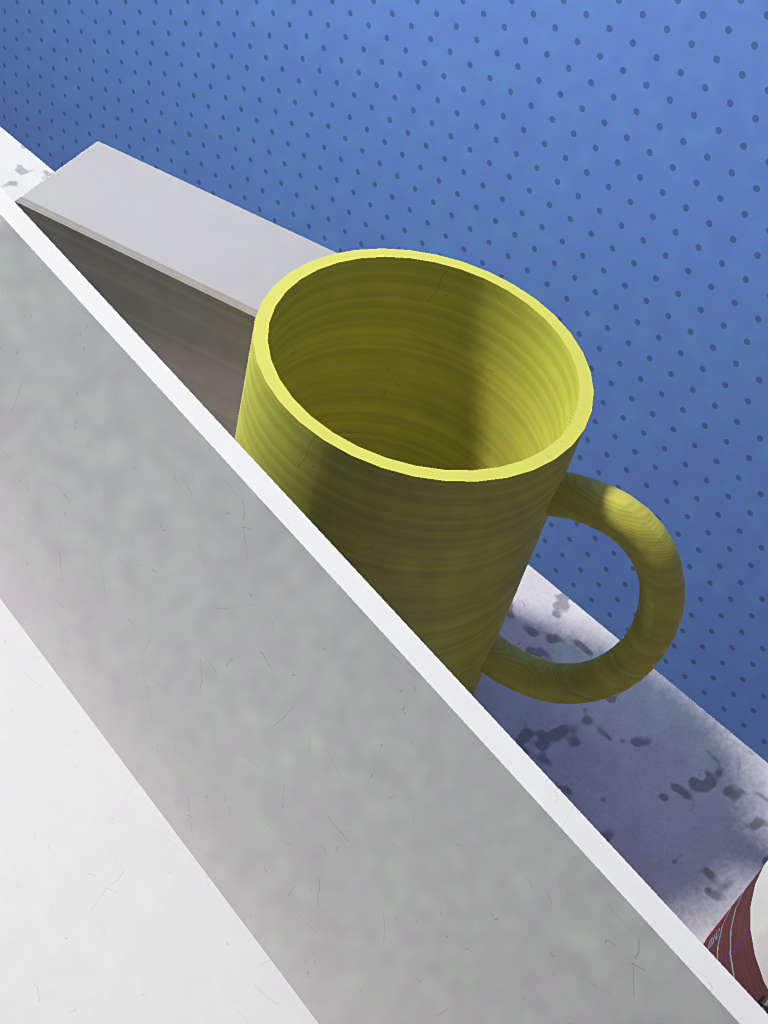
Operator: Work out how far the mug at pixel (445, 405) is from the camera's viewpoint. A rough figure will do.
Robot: Around 34 centimeters
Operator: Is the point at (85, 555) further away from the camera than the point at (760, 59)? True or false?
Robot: False
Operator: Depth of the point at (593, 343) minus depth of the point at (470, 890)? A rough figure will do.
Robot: Around 29 centimeters
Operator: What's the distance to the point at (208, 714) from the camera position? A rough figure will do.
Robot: Around 28 centimeters
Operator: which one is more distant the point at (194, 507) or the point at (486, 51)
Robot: The point at (486, 51)
